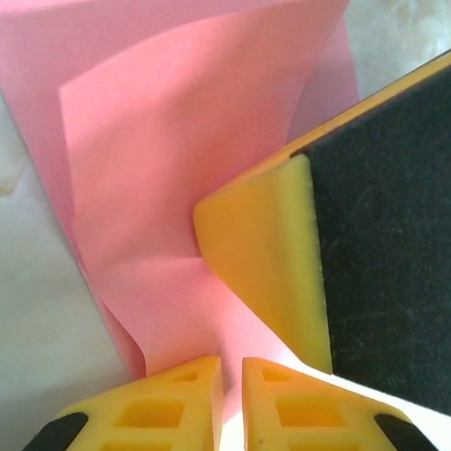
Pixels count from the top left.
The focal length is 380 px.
the depth at the pink paper at (143, 104) (centimetres)? Number only.
7.9
Does pointing the jaws straight at the pink paper at (143, 104) require an upward or a downward shift in the gripper camera image?
up
lateral offset of the pink paper at (143, 104) from the gripper fingers (centimetres)? Number only. Count left as positive.
1.8
